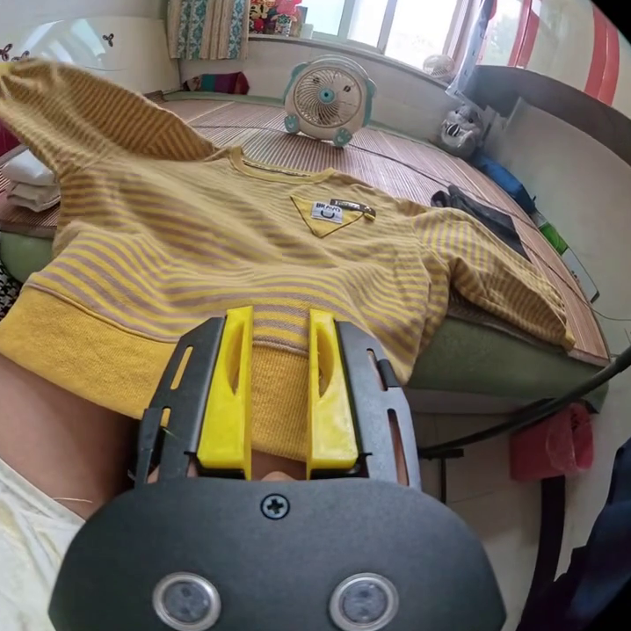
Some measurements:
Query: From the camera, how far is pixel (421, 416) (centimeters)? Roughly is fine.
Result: Pixel (421, 416) sits about 80 cm away.
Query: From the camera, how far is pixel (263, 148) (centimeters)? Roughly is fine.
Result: Pixel (263, 148) sits about 59 cm away.
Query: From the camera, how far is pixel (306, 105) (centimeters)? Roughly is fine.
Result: Pixel (306, 105) sits about 66 cm away.
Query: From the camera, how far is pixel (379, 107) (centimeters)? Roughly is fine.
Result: Pixel (379, 107) sits about 140 cm away.
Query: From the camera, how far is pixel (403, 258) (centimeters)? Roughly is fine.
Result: Pixel (403, 258) sits about 36 cm away.
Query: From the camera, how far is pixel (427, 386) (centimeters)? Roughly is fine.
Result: Pixel (427, 386) sits about 40 cm away.
